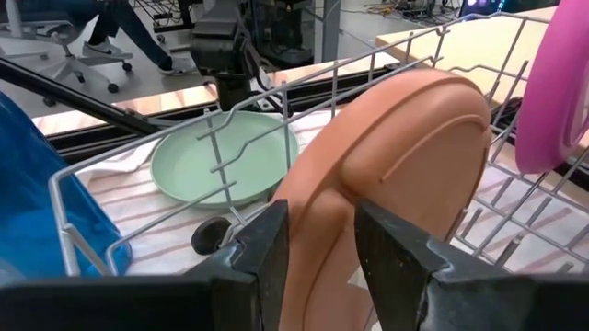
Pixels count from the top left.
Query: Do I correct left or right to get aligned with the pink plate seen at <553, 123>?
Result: Should be right.
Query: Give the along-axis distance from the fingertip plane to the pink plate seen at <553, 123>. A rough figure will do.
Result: I'd say 15 cm.
